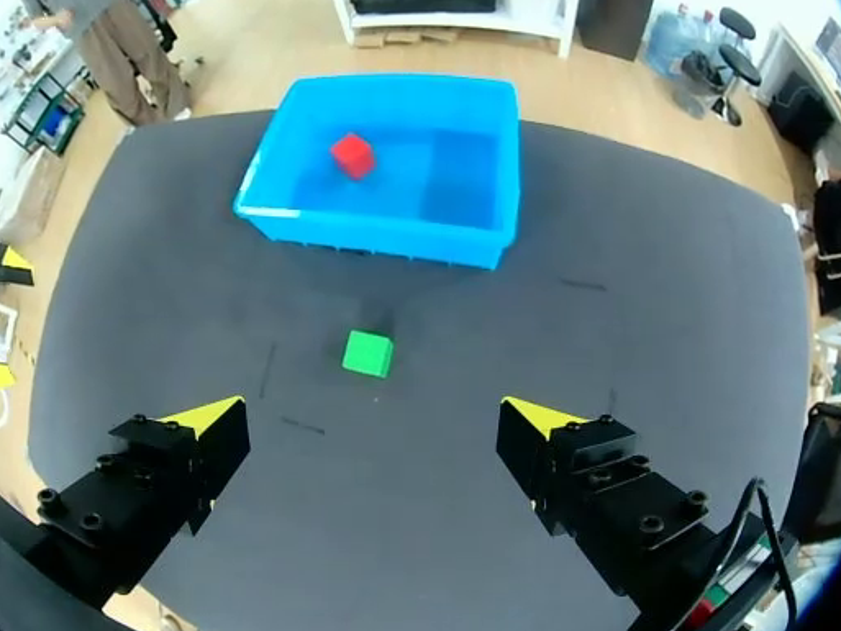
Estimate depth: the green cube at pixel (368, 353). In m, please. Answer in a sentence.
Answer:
From the viewpoint of this photo, the green cube at pixel (368, 353) is 0.258 meters away.
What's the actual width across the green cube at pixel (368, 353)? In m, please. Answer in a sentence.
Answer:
The width across the green cube at pixel (368, 353) works out to 0.036 meters.
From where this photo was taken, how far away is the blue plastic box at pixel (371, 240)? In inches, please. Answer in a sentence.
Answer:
From the lens, the blue plastic box at pixel (371, 240) is about 11.0 inches away.
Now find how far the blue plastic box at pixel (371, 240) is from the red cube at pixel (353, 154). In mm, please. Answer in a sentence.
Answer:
The actual distance between the red cube at pixel (353, 154) and the blue plastic box at pixel (371, 240) is close to 95 millimeters.
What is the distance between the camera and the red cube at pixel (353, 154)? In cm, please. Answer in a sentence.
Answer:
The distance from the camera to the red cube at pixel (353, 154) is 31.4 centimeters.
